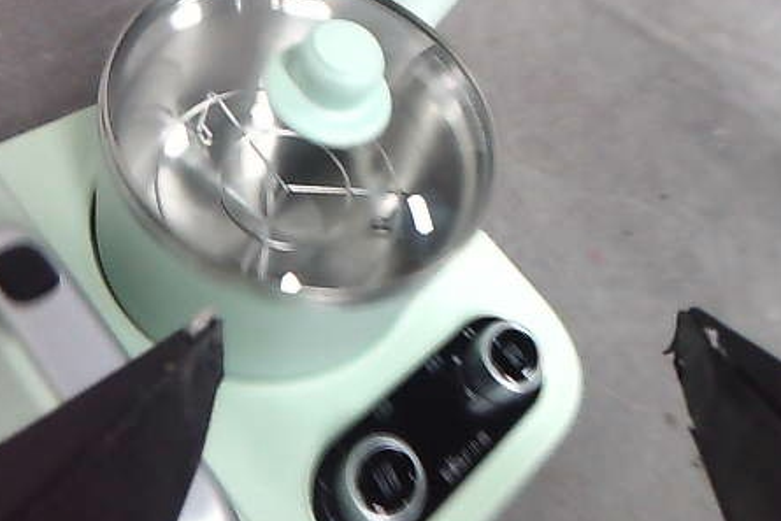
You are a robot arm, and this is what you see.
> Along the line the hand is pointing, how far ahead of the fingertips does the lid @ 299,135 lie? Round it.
7 in.
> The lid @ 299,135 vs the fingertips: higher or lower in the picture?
Higher.
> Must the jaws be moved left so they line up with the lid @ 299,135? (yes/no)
Yes.
